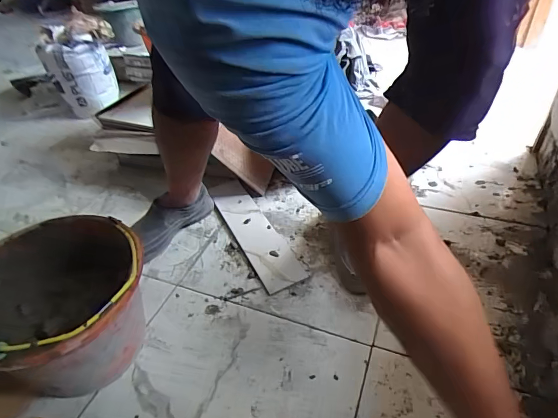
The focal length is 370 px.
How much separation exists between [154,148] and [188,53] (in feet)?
3.07

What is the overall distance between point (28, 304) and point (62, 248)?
107 mm

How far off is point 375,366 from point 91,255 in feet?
1.82

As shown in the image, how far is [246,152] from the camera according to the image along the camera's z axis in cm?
98.4

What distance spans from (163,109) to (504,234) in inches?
29.27

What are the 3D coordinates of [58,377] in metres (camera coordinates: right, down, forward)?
(-0.309, 0.237, 0.525)

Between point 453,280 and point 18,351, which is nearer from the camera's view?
point 453,280

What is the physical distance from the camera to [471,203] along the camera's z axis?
0.91m

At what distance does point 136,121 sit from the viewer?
113.8 centimetres

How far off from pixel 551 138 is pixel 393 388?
748 millimetres

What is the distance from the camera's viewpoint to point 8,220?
40.89 inches

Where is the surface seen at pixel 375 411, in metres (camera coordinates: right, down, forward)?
(0.144, 0.303, 0.558)

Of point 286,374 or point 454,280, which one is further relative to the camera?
point 286,374

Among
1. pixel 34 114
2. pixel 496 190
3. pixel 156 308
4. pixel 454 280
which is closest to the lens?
pixel 454 280

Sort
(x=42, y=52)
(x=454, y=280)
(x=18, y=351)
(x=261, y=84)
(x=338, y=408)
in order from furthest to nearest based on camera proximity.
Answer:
(x=42, y=52), (x=338, y=408), (x=18, y=351), (x=454, y=280), (x=261, y=84)

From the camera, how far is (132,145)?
43.34 inches

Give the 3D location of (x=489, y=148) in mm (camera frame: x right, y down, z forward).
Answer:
(628, -181, 1115)

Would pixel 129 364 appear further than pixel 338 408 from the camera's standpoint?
Yes

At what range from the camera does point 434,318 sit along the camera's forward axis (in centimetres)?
34.0

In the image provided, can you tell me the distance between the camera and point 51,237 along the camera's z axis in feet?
2.17

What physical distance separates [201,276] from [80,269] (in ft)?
0.75

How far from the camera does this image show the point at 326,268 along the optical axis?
2.549 feet

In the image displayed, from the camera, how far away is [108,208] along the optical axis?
994 mm
